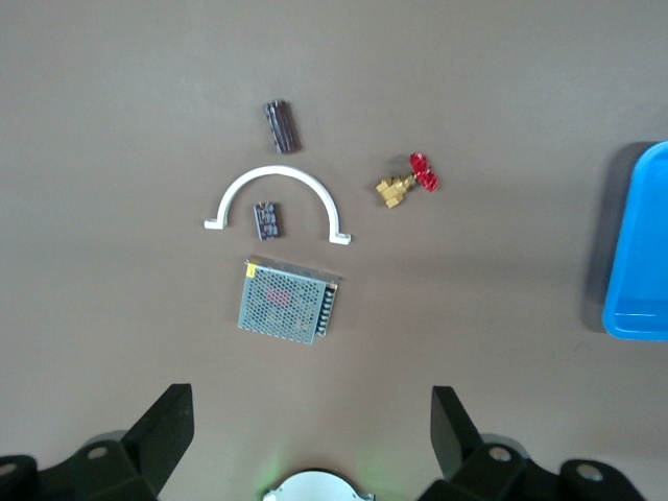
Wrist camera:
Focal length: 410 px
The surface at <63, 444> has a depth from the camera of 70 cm.
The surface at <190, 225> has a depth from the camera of 57 cm.
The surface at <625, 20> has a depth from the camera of 47 cm.
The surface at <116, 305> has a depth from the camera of 62 cm.
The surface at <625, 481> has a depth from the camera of 9 cm.
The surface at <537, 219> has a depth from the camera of 54 cm.
